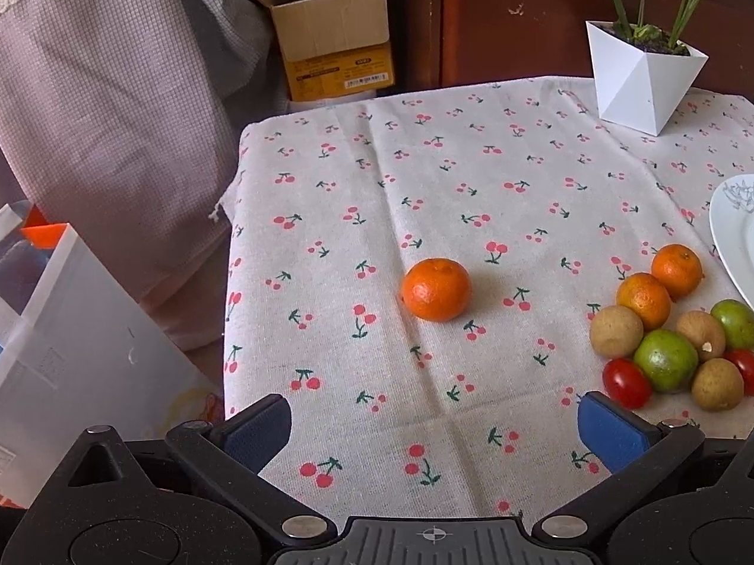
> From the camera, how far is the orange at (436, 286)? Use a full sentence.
The orange at (436, 286) lies at roughly 20.4 centimeters from the camera.
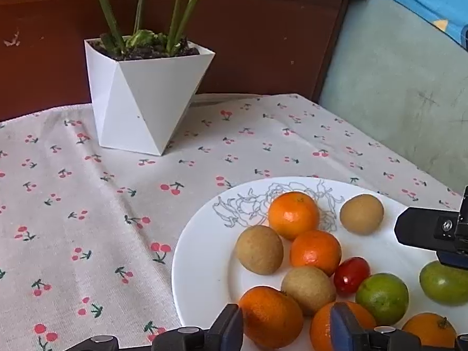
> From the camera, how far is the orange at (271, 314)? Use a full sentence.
The orange at (271, 314) lies at roughly 17.2 centimeters from the camera.
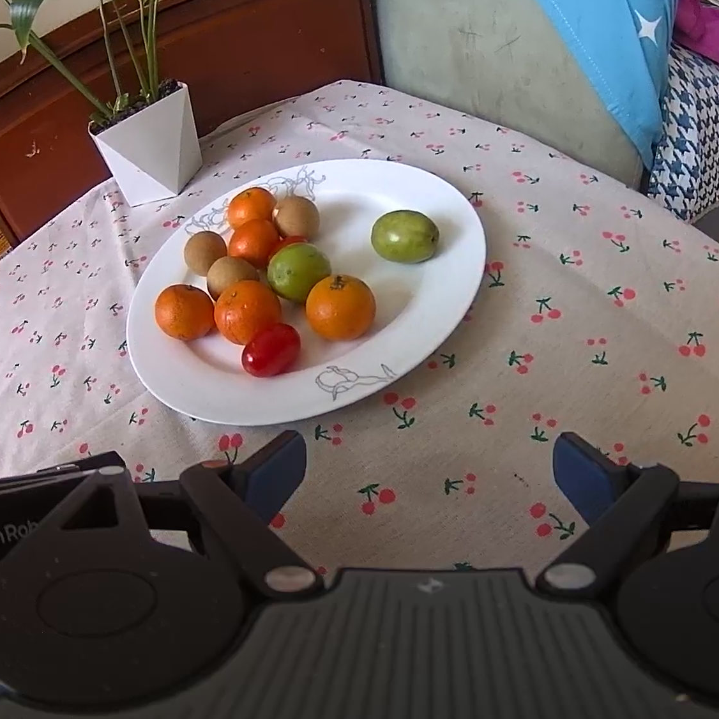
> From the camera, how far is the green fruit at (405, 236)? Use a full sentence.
The green fruit at (405, 236) lies at roughly 23.0 centimeters from the camera.
